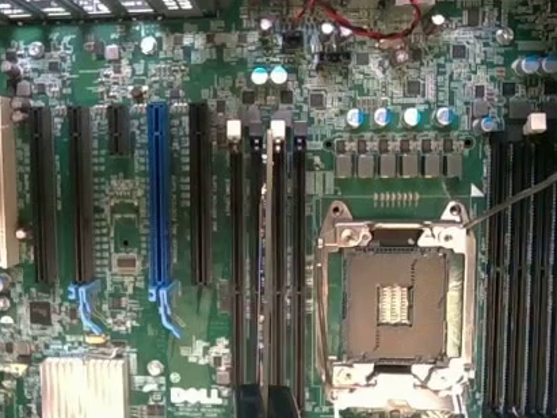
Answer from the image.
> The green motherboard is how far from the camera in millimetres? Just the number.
256
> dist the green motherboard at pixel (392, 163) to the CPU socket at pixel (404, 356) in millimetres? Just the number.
97
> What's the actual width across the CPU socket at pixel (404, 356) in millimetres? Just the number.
77
